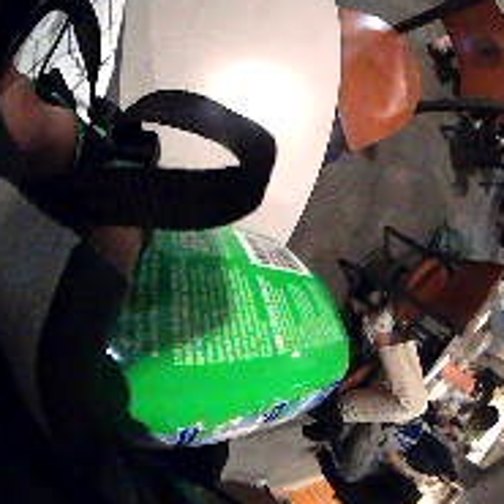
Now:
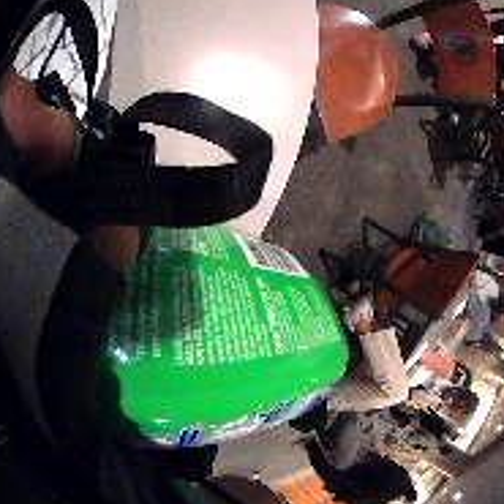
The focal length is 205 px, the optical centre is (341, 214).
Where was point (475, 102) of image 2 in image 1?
[496, 106]
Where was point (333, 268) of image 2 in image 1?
[354, 278]
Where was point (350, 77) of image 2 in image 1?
[370, 83]
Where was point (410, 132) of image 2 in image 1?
[431, 138]
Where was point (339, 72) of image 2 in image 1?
[359, 78]
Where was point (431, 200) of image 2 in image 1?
[454, 207]
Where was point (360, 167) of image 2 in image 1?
[383, 175]
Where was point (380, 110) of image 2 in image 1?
[401, 116]
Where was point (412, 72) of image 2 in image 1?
[433, 76]
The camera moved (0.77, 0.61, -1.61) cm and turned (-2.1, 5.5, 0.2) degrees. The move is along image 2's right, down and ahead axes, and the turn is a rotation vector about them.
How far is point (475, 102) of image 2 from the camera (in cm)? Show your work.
Match in image 1: (496, 106)
Lens distortion: too large to triangulate
Estimated depth ≈ 51.7 cm
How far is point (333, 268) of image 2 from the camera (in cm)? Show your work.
Match in image 1: (354, 278)
Lens distortion: small
With the camera's turn undone = (354, 278) rotated by (2.1, -5.5, -0.2) degrees = (334, 270)
Parallax in y = 270 - 268 = 2 px, too small to triangulate
Estimated depth ≈ 136.6 cm
